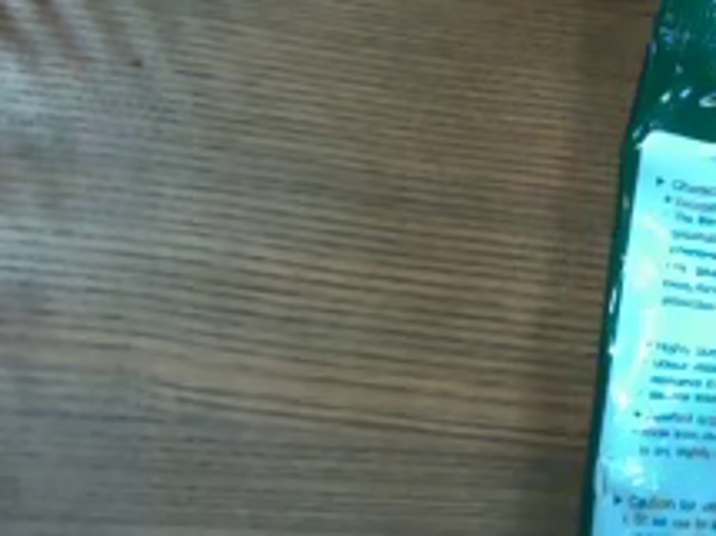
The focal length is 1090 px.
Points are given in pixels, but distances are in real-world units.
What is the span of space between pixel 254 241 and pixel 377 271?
0.028 m

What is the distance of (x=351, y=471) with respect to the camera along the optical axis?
0.813 feet

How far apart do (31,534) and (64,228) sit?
0.215 ft

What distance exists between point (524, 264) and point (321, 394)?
53 mm

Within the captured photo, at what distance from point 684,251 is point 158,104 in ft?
0.392

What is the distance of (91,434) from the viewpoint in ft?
0.836

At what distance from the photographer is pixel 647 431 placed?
22.2 centimetres

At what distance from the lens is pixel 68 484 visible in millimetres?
256

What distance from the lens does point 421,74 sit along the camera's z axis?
0.804ft

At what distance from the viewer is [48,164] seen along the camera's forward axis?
0.255 m

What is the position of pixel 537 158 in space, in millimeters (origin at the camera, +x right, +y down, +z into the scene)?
(40, -25, 242)

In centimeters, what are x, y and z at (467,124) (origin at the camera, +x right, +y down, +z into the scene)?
(2.5, -3.2, 24.4)

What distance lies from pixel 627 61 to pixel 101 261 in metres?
0.124

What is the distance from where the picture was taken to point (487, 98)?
0.243 metres

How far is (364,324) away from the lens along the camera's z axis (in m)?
0.247

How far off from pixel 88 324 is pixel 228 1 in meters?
0.076

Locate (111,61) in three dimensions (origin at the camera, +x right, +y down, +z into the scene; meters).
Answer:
(-0.052, -0.046, 0.253)

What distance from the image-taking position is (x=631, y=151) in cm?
22.6
